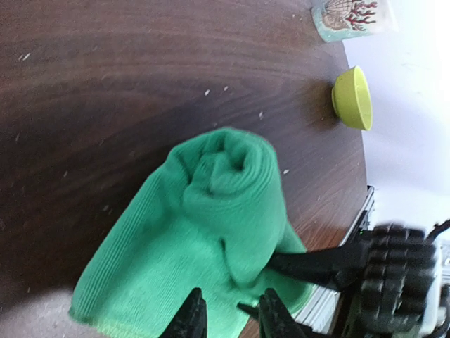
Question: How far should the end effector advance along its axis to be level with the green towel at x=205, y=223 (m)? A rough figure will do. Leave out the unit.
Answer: 0.04

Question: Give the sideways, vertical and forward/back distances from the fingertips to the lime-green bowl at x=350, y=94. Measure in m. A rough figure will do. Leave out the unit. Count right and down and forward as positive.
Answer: [0.18, -0.07, 0.28]

